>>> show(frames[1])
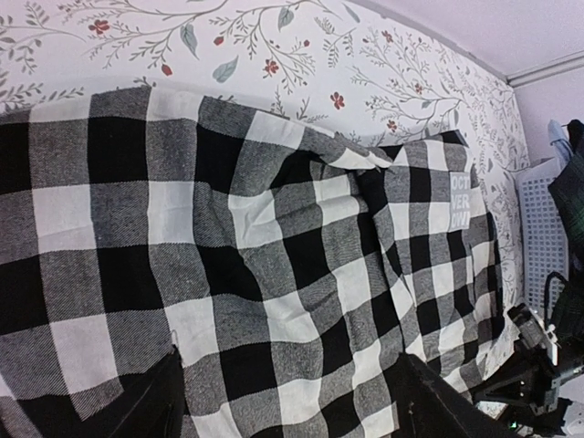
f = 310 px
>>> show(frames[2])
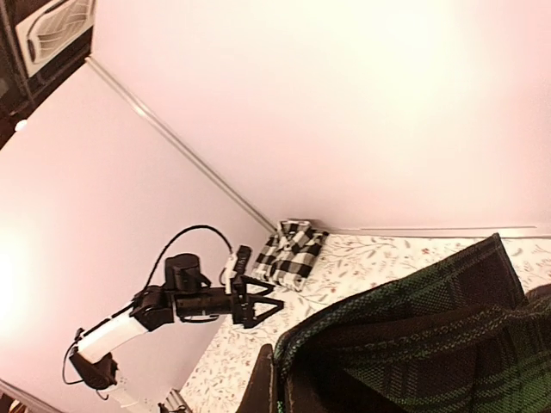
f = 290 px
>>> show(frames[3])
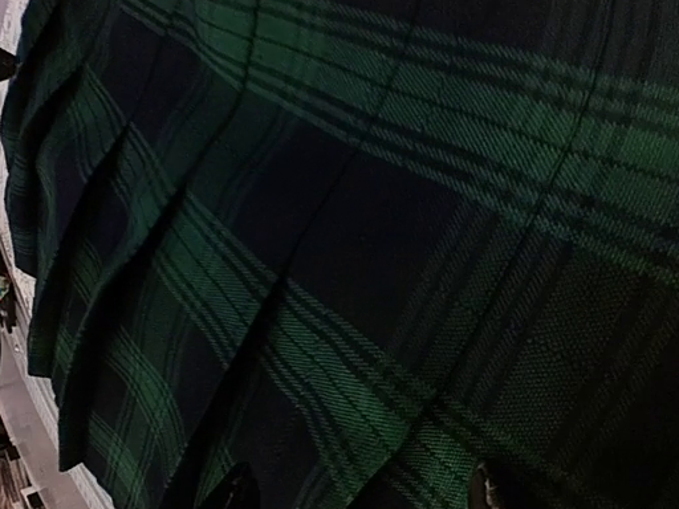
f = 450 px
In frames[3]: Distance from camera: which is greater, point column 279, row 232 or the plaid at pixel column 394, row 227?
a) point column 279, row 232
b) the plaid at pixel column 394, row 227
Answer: a
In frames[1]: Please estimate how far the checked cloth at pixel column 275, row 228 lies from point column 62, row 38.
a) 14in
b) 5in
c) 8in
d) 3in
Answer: c
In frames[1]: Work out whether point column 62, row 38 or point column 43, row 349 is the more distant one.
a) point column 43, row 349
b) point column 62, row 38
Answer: b
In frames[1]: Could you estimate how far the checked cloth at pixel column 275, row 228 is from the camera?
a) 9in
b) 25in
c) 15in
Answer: a
